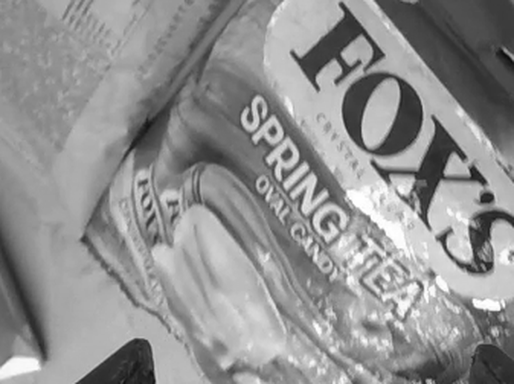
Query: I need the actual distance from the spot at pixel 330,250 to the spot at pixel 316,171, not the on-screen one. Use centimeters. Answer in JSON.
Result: {"answer_cm": 2.2}
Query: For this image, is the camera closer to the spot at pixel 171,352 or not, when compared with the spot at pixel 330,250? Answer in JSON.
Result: {"answer": false}
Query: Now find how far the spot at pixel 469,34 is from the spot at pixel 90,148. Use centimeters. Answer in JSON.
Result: {"answer_cm": 13.6}
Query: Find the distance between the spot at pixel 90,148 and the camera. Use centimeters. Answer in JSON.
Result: {"answer_cm": 21.8}
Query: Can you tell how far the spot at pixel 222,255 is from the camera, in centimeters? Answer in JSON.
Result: {"answer_cm": 18.5}
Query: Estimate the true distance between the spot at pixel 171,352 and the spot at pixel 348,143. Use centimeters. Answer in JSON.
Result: {"answer_cm": 14.6}
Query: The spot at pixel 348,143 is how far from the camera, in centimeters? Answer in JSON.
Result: {"answer_cm": 15.1}
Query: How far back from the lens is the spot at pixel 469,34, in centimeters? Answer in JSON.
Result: {"answer_cm": 14.1}
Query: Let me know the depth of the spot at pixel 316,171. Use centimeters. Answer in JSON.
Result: {"answer_cm": 15.8}
